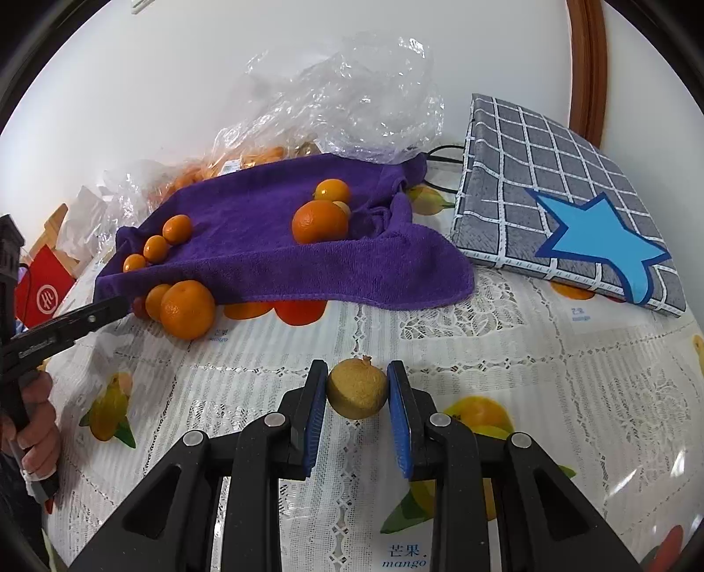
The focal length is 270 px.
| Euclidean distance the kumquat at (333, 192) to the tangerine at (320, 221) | 0.067 meters |
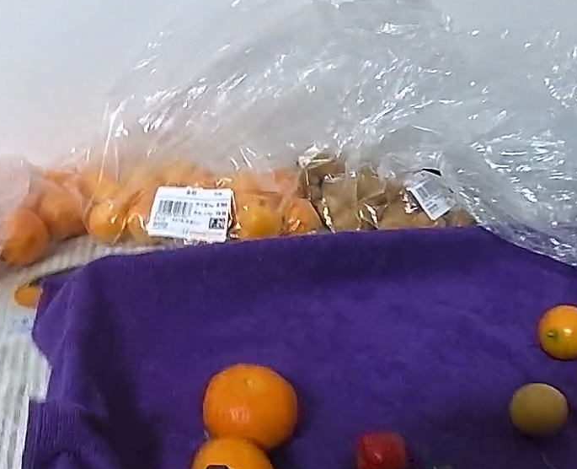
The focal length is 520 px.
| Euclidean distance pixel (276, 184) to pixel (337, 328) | 0.131 meters |
